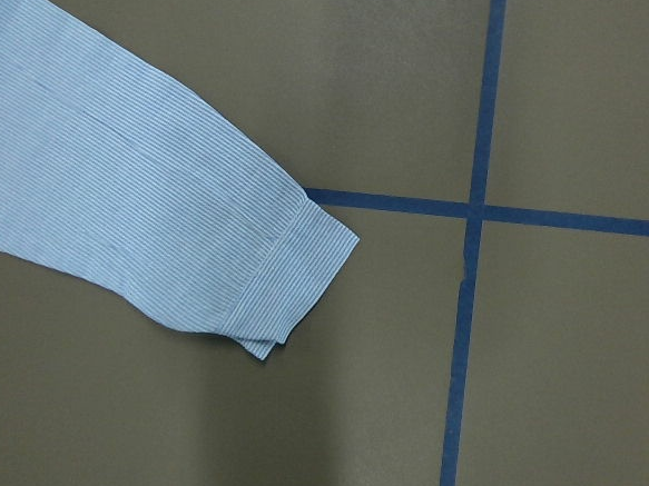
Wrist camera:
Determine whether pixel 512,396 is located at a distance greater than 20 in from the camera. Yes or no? No.
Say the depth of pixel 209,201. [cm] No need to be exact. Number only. 34
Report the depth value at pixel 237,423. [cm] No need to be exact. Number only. 34
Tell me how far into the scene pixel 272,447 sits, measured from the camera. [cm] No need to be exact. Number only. 34
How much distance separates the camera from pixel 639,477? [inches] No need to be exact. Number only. 13
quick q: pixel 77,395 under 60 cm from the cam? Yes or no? Yes.
